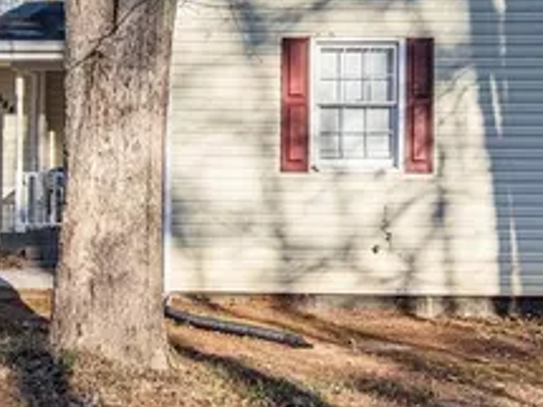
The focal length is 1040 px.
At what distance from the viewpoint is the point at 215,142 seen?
34.1ft

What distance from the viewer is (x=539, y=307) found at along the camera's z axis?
10.7 metres

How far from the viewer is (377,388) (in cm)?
713

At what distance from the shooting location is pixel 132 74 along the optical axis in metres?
6.39

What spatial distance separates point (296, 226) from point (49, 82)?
5612mm

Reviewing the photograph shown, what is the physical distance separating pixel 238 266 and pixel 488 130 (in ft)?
9.25

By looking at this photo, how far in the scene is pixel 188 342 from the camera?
840 cm

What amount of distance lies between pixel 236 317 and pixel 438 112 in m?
2.82

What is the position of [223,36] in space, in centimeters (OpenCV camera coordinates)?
(-48, -166, 1028)

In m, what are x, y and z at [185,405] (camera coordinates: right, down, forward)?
(-0.49, 1.12, 6.00)

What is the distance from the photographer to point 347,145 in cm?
1049

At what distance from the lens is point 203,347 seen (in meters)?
8.19

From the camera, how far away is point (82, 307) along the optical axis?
6.52 meters

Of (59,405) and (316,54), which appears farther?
(316,54)

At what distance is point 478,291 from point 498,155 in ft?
4.47

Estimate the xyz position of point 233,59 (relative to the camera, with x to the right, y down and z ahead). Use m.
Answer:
(-0.38, -1.43, 10.30)

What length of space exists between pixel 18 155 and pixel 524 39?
6526 millimetres

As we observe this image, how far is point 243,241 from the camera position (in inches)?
413

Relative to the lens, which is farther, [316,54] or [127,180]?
[316,54]

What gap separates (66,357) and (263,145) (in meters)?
4.35

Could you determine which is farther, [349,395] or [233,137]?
[233,137]
